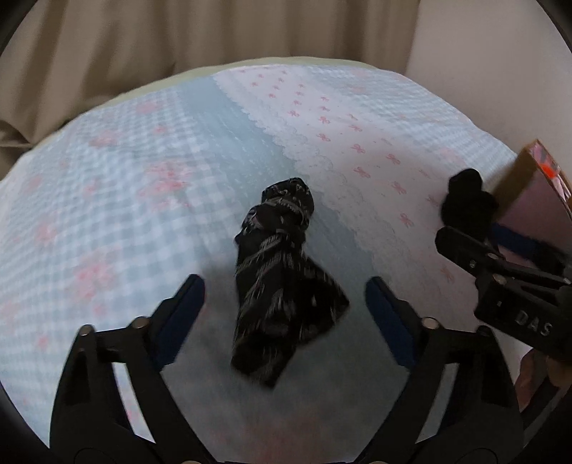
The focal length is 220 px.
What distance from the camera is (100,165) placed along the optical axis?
0.506ft

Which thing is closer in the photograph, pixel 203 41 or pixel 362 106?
pixel 362 106

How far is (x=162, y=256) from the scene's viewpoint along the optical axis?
0.371 ft

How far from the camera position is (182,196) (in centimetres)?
14.0

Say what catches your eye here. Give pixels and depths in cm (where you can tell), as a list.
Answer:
- box (528, 199)
- bed cover (142, 186): 14.3 cm

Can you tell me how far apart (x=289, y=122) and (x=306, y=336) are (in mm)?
193

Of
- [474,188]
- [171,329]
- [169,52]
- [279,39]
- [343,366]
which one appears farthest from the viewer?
[279,39]

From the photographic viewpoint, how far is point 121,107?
22.8 centimetres

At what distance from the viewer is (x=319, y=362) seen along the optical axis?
90 mm

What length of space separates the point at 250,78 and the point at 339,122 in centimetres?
17.6

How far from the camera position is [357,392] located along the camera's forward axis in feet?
0.26

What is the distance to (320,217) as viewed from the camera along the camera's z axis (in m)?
0.14

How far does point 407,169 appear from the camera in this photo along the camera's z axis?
0.18m

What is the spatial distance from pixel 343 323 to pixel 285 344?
40mm

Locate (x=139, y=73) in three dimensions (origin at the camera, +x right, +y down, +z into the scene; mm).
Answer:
(-320, -324, 318)

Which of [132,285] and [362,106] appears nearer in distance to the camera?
[132,285]

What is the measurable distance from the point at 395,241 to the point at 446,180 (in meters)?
0.12

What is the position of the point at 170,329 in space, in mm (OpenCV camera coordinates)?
(-43, 40, 67)
